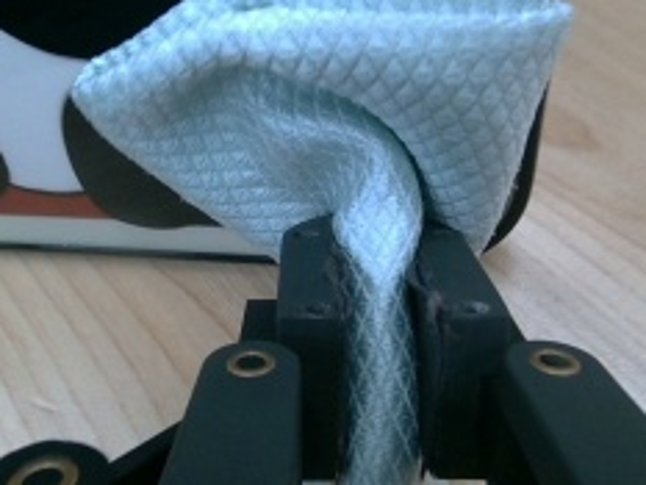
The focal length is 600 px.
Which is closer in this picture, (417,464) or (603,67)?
(417,464)

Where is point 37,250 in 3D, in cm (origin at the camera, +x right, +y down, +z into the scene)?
(-7.9, 0.2, 16.6)

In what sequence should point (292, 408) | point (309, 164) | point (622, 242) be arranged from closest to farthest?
point (292, 408), point (309, 164), point (622, 242)

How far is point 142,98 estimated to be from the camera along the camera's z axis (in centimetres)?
8.4

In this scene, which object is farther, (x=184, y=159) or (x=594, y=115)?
(x=594, y=115)

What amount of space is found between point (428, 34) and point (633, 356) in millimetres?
89

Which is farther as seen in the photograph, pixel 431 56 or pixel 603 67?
pixel 603 67

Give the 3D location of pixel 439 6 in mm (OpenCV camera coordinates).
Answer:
(15, -30, 76)

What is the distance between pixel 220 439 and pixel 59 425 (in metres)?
0.106

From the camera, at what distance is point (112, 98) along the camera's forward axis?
8.5 centimetres

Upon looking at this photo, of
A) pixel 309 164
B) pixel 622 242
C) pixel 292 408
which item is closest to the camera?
pixel 292 408

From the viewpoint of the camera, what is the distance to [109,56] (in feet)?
0.275

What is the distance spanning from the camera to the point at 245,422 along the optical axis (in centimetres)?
6.1

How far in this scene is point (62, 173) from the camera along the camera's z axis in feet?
0.442

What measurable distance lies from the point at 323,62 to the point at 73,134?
70 mm

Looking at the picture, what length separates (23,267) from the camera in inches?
6.49

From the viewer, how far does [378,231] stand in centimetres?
8.9

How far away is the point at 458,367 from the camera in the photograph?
7.5 centimetres

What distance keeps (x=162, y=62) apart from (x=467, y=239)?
54 millimetres

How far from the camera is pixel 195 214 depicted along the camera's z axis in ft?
0.460

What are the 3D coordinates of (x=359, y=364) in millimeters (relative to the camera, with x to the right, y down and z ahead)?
(5, 17, 83)

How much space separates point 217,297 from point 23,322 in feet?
0.177

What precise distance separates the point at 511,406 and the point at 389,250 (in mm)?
29
